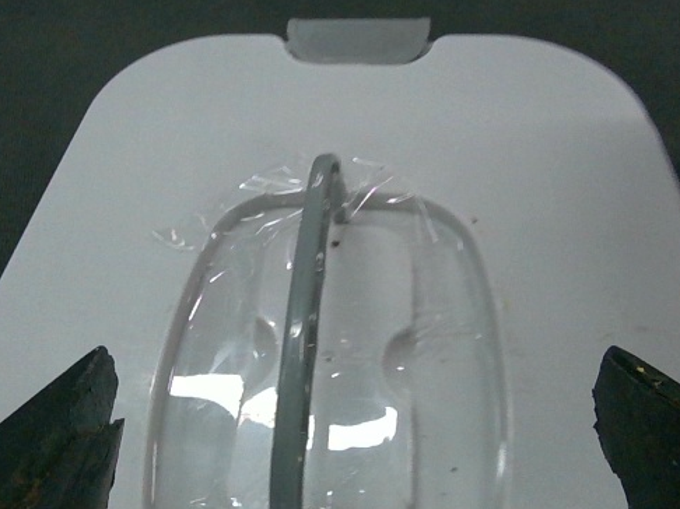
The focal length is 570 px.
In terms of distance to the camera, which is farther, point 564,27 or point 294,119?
point 564,27

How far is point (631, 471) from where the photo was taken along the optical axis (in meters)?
0.093

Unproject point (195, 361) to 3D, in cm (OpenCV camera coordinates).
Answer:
(-4.3, 3.2, 16.7)

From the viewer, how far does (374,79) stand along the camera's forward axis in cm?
22.9

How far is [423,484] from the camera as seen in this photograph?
14.4 centimetres

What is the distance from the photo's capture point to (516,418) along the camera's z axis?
15.1 centimetres

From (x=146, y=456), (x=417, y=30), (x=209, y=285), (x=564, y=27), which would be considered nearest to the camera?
(x=146, y=456)

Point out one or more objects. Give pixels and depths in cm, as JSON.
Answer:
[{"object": "upright grey handle", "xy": [305, 360], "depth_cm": 12.5}]

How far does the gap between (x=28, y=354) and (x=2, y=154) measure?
13.2 centimetres

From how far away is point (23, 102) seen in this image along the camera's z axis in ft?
0.911

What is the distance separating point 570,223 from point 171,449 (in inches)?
5.49

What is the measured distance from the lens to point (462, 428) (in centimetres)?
15.3

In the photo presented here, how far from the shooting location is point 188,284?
183 millimetres

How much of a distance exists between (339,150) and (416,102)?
0.038 m

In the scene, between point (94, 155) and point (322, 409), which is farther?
point (94, 155)

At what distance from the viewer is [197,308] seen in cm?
17.8

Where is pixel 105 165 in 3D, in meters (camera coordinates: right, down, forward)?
(-0.090, -0.034, 0.213)

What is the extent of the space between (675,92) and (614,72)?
28 mm
